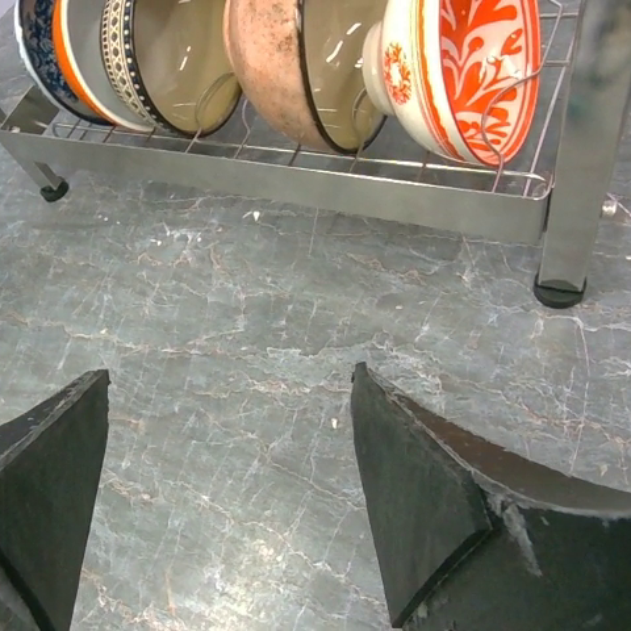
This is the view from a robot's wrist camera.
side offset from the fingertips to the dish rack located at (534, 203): 0.126 m right.
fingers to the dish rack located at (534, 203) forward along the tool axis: 0.104 m.
